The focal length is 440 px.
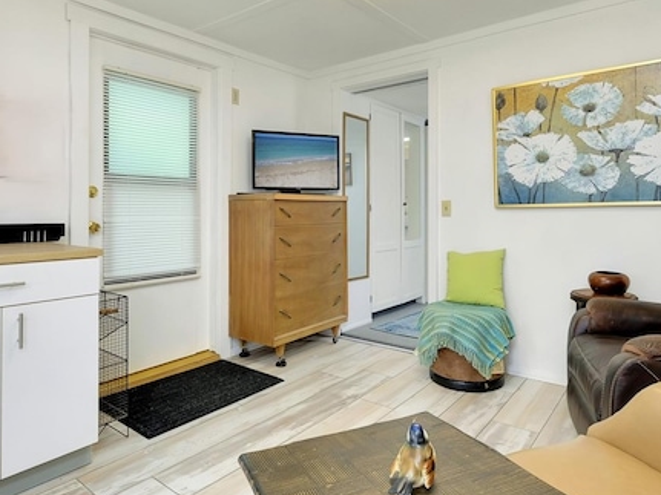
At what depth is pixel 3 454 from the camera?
1.67 meters

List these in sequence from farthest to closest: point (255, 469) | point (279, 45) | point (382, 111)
point (382, 111) → point (279, 45) → point (255, 469)

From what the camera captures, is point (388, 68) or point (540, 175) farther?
point (388, 68)

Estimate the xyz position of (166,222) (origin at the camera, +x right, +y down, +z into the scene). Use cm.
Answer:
(-118, -18, 318)

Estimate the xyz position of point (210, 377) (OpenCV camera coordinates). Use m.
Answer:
(-0.81, 0.88, 2.99)

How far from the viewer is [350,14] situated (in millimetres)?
2840

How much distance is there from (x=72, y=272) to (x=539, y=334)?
2.73 meters

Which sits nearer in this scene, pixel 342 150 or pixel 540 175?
pixel 540 175

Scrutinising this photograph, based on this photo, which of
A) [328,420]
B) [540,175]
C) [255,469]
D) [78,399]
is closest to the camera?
[255,469]

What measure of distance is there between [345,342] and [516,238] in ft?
5.42

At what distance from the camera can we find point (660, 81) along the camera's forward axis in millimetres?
2459

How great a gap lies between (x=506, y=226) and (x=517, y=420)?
4.17ft

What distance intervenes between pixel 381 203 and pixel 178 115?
223 centimetres

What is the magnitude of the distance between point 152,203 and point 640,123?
3.09 metres

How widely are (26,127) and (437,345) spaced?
8.72 feet

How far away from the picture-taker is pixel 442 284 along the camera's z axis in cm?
330

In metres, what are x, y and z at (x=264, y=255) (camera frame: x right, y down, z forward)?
(-0.47, 0.05, 3.15)

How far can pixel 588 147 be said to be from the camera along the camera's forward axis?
2677 millimetres

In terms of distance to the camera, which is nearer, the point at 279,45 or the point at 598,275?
the point at 598,275

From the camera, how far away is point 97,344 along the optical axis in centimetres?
195

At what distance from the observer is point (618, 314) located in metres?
2.12

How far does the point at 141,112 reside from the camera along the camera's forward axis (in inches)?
118

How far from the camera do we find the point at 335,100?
12.9 ft
